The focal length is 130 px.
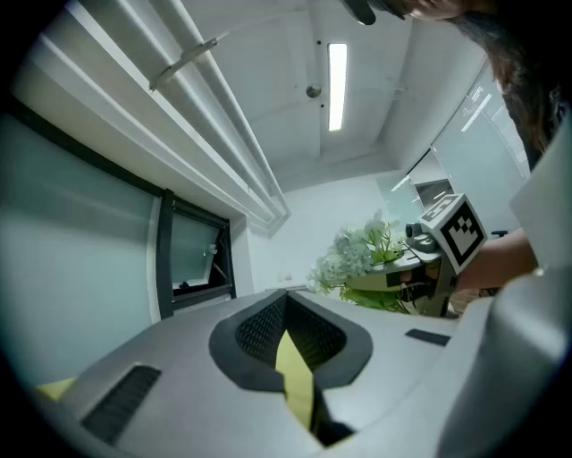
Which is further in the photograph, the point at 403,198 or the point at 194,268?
the point at 403,198

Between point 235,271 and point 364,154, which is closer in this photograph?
point 235,271

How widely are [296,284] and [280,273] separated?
0.469m

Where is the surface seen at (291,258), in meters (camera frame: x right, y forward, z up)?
(0.093, 2.336, -0.539)

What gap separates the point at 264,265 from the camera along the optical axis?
1936 millimetres

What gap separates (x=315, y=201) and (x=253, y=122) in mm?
1707

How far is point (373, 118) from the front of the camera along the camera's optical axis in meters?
1.911

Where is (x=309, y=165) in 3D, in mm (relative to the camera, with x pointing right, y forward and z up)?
(489, 2683, 1320)

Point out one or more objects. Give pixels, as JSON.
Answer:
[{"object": "flowers", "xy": [358, 255]}]

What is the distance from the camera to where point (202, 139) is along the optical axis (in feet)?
2.644

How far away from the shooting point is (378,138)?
240.3 centimetres

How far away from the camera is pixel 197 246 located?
1.324m

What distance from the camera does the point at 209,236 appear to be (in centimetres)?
149.8

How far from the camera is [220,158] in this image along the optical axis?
41.02 inches

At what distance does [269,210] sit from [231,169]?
110.4 cm

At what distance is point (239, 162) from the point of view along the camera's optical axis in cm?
104.8

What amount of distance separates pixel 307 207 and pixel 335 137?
160.2cm
